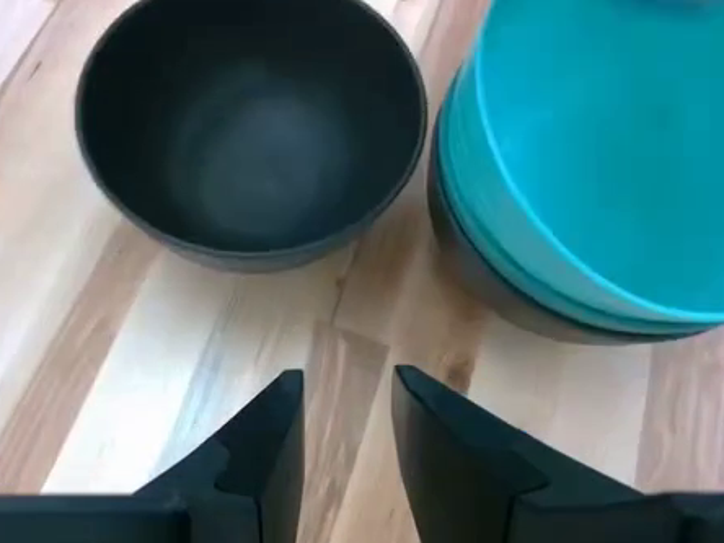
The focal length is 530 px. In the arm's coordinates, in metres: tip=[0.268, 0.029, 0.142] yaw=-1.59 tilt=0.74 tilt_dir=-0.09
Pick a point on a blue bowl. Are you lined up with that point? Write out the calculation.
Blue bowl: pixel (630, 106)
Going straight down, the gripper lands at: (299, 460)
Gap right in the picture ≈ 0.160 m
Gap up in the picture ≈ 0.161 m
Picture right, in the arm's axes = (cos(yaw), sin(yaw)) = (cos(-1.59), sin(-1.59)) = (-0.019, -1.000)
Picture up, in the arm's axes = (-sin(yaw), cos(yaw)) = (1.000, -0.019)
Move = gap right × picture right + gap up × picture up = 0.160 × (-0.019, -1.000) + 0.161 × (1.000, -0.019) = (0.158, -0.163) m
Target = tip + move = (0.268, 0.029) + (0.158, -0.163) = (0.426, -0.134) m
Distance to move = √(0.158² + (-0.163)²) = 0.227 m
Lined up (within 0.02 m)? 0.227 ≥ 0.02, so no
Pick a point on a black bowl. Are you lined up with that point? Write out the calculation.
Black bowl: pixel (250, 114)
Going straight down, the gripper lands at: (299, 460)
Gap right in the picture ≈ -0.027 m
Gap up in the picture ≈ 0.182 m
Picture right, in the arm's axes = (cos(yaw), sin(yaw)) = (cos(-1.59), sin(-1.59)) = (-0.019, -1.000)
Picture up, in the arm's axes = (-sin(yaw), cos(yaw)) = (1.000, -0.019)
Move = gap right × picture right + gap up × picture up = -0.027 × (-0.019, -1.000) + 0.182 × (1.000, -0.019) = (0.183, 0.024) m
Target = tip + move = (0.268, 0.029) + (0.183, 0.024) = (0.451, 0.053) m
Distance to move = √(0.183² + 0.024²) = 0.185 m
Lined up (within 0.02 m)? 0.185 ≥ 0.02, so no
